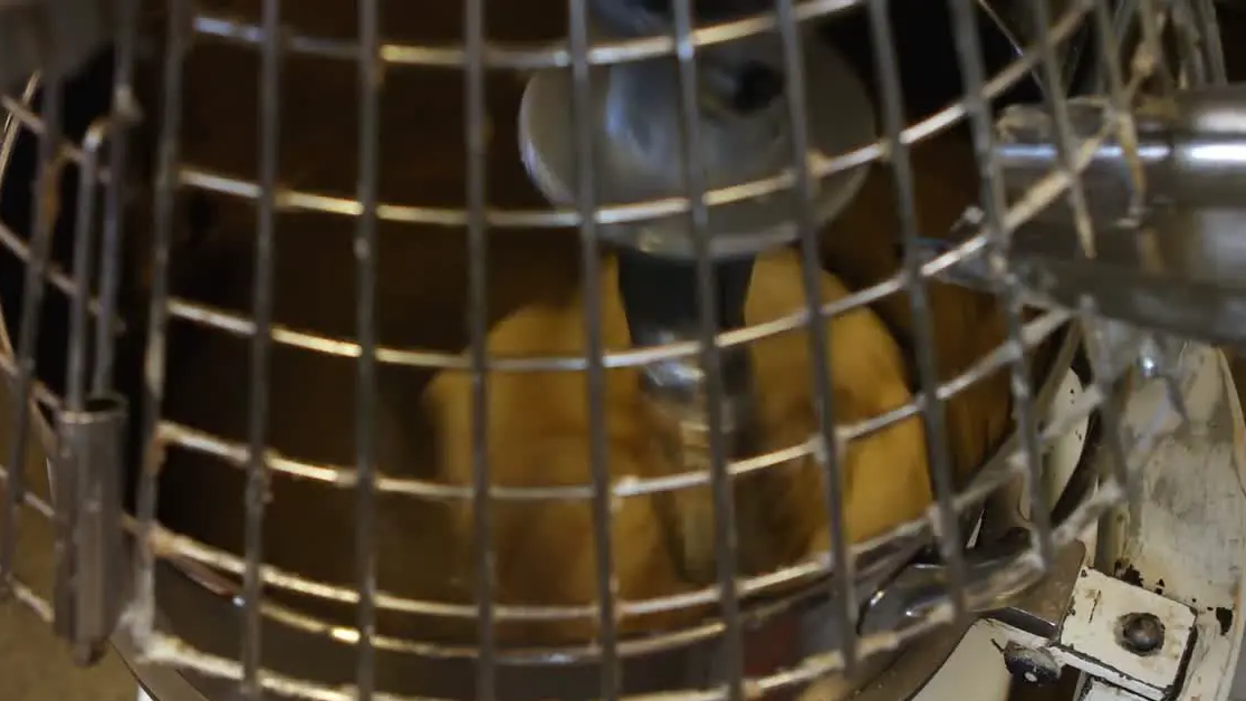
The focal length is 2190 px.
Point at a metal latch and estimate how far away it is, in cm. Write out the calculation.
Location: (90, 525)
Edge pixels: (87, 662), (93, 400)
Size in the image = √((93 − 87)² + (662 − 400)²) = 262 px
Real size ≈ 9.8 cm
Distance = focal length × real size / size in the image = 2190 × 9.8 / 262 = 81.9 cm
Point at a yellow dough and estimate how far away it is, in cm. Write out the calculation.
Location: (639, 528)
Edge pixels: (446, 481), (913, 416)
Size in the image = √((913 − 446)² + (481 − 416)²) = 472 px
Real size ≈ 25.2 cm
Distance = focal length × real size / size in the image = 2190 × 25.2 / 472 = 116.9 cm
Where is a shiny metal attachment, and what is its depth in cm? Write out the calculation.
Location: (719, 146)
Edge pixels: (521, 155), (873, 135)
Size in the image = √((873 − 521)² + (155 − 135)²) = 353 px
Real size ≈ 14.7 cm
Distance = focal length × real size / size in the image = 2190 × 14.7 / 353 = 91.2 cm
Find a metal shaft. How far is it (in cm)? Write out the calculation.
Location: (688, 385)
Edge pixels: (673, 259), (708, 583)
Size in the image = √((708 − 673)² + (583 − 259)²) = 326 px
Real size ≈ 16.8 cm
Distance = focal length × real size / size in the image = 2190 × 16.8 / 326 = 112.9 cm
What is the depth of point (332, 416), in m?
1.239
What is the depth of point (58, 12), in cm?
72.6
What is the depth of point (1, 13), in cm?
71.6
